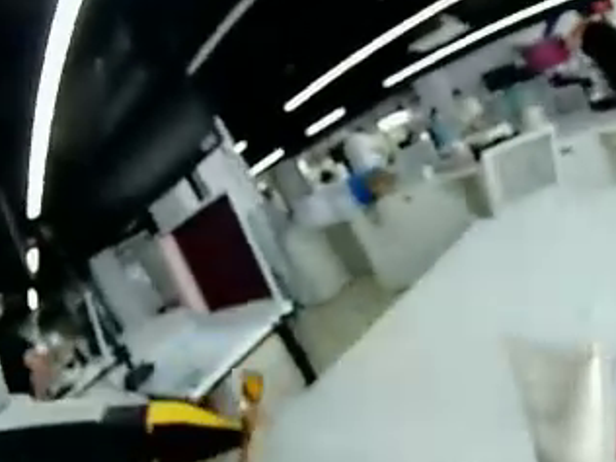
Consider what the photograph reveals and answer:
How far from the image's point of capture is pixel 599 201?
826 mm

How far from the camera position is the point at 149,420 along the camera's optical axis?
0.512ft

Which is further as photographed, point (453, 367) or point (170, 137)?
point (170, 137)

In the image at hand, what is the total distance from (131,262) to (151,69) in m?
3.974

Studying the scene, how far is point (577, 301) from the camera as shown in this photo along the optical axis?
0.505m

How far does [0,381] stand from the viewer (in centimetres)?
14.6

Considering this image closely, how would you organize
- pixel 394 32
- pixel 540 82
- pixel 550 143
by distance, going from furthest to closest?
pixel 394 32 > pixel 540 82 > pixel 550 143

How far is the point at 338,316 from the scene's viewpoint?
127.62 inches

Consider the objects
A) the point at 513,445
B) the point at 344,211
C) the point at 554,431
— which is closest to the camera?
the point at 554,431

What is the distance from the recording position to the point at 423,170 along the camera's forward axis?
2.972 meters

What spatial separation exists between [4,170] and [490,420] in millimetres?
3770

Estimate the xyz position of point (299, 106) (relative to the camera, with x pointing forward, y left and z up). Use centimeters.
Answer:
(473.5, 8.1, 148.6)

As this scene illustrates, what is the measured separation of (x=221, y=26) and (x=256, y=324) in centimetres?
333.7

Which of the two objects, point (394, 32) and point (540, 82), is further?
point (394, 32)

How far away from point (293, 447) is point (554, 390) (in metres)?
0.449

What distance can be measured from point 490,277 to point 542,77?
3.894 metres

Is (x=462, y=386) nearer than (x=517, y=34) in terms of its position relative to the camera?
Yes

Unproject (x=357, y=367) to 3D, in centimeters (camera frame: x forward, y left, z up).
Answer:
(67.7, -8.8, -23.1)

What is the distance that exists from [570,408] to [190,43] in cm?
387.9

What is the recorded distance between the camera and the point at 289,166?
4.666 m

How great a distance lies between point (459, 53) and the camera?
415.9 centimetres

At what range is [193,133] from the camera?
2.003ft

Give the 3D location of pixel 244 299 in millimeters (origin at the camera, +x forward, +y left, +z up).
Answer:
(803, 125, -134)
